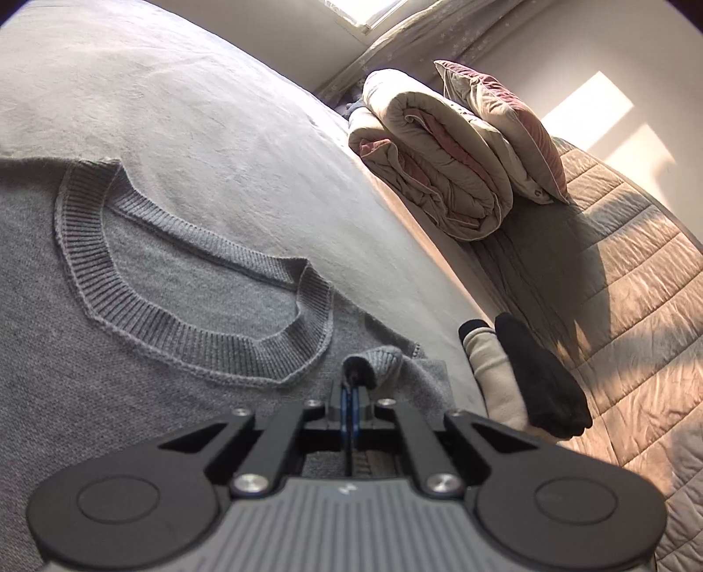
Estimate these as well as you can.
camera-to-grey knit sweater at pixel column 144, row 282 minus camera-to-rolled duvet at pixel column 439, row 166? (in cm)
-64.7 cm

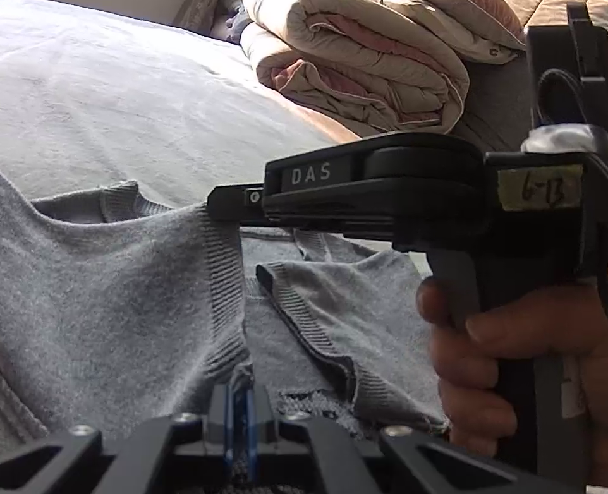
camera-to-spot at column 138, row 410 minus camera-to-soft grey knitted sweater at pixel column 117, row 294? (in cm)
-3.1 cm

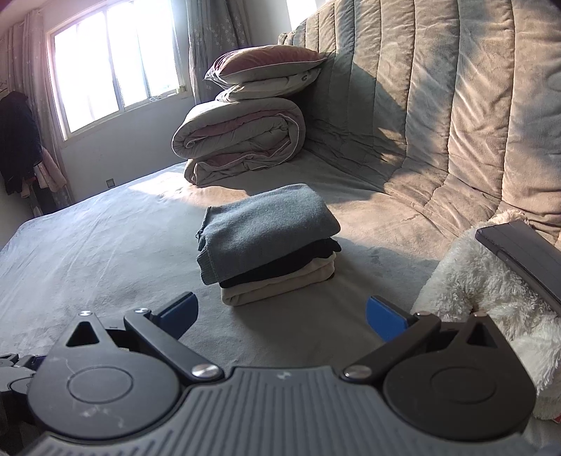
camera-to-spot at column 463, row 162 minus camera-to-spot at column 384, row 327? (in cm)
29.9 cm

